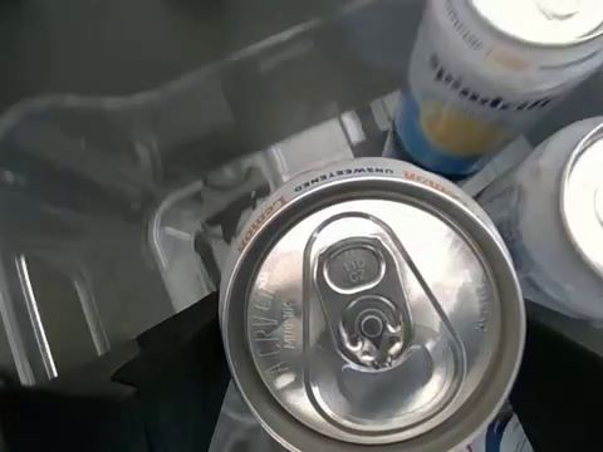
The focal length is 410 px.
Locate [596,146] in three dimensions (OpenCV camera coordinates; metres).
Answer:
(0.091, -0.025, 0.121)

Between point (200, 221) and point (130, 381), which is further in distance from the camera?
point (200, 221)

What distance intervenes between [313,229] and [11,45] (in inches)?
12.83

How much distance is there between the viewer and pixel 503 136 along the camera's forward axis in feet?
0.576

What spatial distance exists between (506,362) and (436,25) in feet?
0.372

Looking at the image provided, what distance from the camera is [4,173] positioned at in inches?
6.81

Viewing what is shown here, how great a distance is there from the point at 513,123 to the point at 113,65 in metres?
0.261

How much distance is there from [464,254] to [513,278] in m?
0.010

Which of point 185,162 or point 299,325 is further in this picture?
point 185,162

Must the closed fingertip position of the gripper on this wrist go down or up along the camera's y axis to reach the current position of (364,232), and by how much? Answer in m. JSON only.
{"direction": "up", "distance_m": 0.018}

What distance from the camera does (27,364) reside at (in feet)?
0.491

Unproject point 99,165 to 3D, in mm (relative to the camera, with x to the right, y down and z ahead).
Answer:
(-130, -39, 268)

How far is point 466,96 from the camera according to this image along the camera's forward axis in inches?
5.96

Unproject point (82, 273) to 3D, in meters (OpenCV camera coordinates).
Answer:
(-0.109, 0.024, 0.207)

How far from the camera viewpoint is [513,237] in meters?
0.125

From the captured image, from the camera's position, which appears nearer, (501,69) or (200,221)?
(501,69)

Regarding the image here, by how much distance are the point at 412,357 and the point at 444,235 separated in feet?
0.086

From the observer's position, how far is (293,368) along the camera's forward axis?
3.36 inches

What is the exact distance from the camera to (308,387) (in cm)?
8.5

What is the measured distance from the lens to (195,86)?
27.9 cm

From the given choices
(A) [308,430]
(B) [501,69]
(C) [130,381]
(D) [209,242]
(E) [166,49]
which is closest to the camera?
(C) [130,381]

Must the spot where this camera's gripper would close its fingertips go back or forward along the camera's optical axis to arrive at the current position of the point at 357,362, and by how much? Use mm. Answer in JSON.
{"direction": "back", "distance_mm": 24}

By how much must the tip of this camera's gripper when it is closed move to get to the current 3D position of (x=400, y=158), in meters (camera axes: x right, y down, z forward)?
(0.046, -0.061, 0.144)

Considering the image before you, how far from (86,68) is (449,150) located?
0.252 m

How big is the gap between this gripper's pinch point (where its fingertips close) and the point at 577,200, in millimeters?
74

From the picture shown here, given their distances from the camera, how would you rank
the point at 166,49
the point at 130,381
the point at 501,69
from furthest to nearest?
1. the point at 166,49
2. the point at 501,69
3. the point at 130,381

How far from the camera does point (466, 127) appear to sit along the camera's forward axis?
172mm
